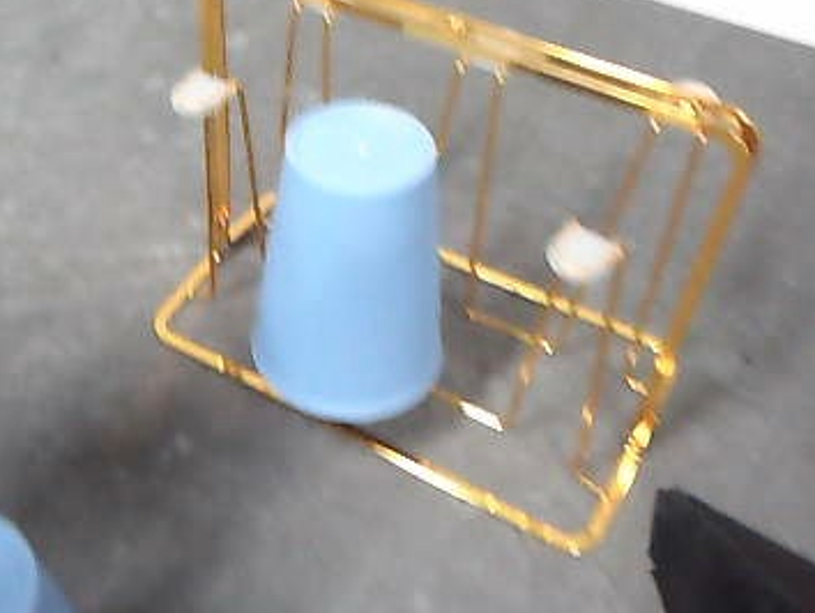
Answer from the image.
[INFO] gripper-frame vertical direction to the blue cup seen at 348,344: down
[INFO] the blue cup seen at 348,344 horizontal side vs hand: right
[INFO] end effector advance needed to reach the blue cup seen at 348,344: 26.5 cm
